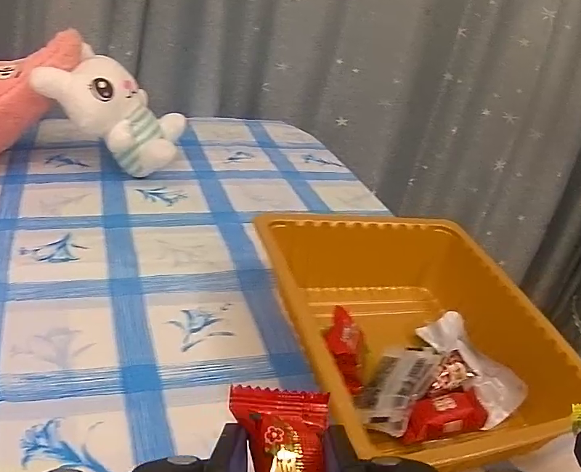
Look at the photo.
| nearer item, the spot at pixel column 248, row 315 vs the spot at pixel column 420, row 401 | spot at pixel column 420, row 401 |
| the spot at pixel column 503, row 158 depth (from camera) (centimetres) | 117.3 |
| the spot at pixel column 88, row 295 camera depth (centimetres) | 43.1 |
